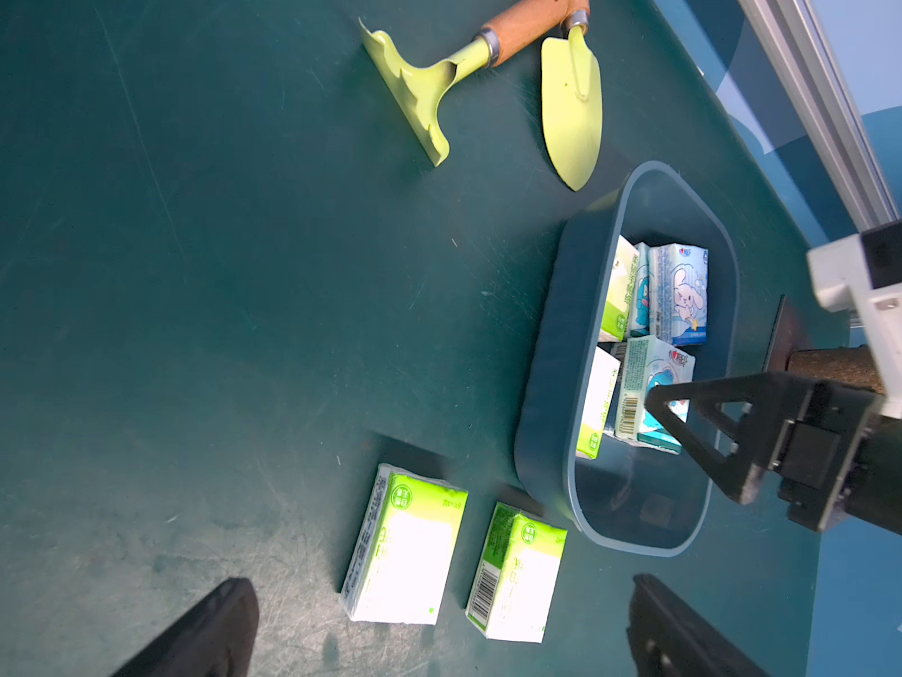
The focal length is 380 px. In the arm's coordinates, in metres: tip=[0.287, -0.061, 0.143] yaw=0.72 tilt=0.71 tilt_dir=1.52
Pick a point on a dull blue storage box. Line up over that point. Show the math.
Dull blue storage box: at (632, 497)
Spot straight below the gripper: (323, 464)
Gap right in the image ≈ 0.247 m
Gap up in the image ≈ -0.053 m
Image right, in the arm's axes = (cos(yaw), sin(yaw)) = (cos(0.72), sin(0.72)) = (0.752, 0.659)
Image up, in the arm's axes = (-sin(yaw), cos(yaw)) = (-0.659, 0.752)
Move = gap right · image right + gap up · image up = 0.247 · (0.752, 0.659) + (-0.053) · (-0.659, 0.752) = (0.221, 0.123) m
Target = tip + move = (0.287, -0.061) + (0.221, 0.123) = (0.508, 0.062) m
Distance to move = √(0.221² + 0.123²) = 0.253 m
Lined up already (within 0.02 m)? 0.253 ≥ 0.02, so no
